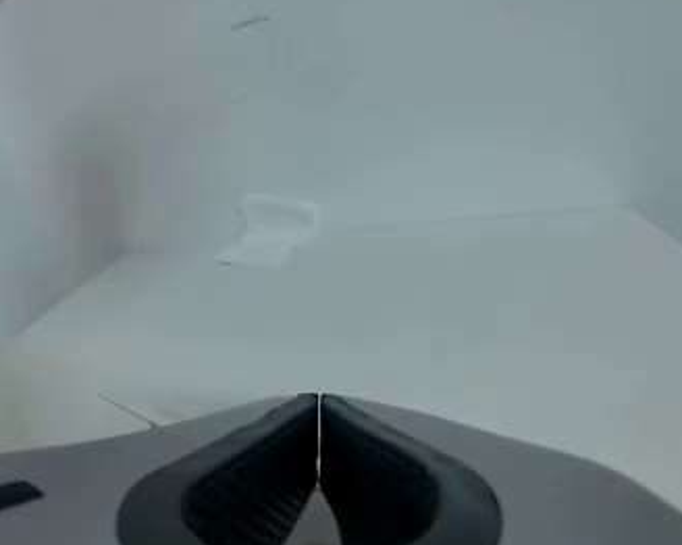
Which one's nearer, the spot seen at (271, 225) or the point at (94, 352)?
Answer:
point at (94, 352)
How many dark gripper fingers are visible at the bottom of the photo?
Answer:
Two fingers
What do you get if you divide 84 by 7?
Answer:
Dividing 84 by 7 gives 12.
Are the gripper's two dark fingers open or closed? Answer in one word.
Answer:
Closed
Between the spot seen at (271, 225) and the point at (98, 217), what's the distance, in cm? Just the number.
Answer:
35.0
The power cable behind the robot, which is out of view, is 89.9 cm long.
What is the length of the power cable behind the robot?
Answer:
89.9 cm
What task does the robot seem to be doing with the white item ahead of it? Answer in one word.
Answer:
Grasping
